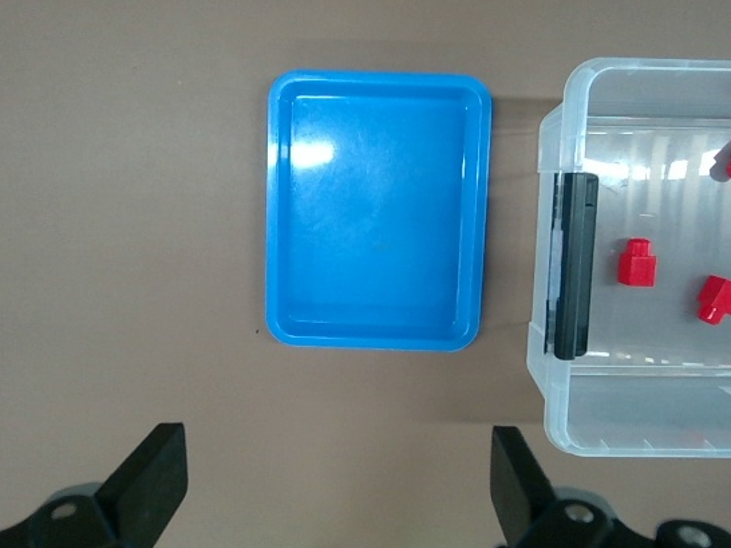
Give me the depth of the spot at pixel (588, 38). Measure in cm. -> 61 cm.
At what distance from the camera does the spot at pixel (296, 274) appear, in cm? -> 66 cm.
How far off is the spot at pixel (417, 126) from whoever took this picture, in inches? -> 25 in.
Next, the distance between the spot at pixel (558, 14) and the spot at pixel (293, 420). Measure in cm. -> 61 cm.
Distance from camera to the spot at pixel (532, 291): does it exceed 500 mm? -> Yep.
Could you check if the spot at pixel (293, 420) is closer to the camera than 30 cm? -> Nope.
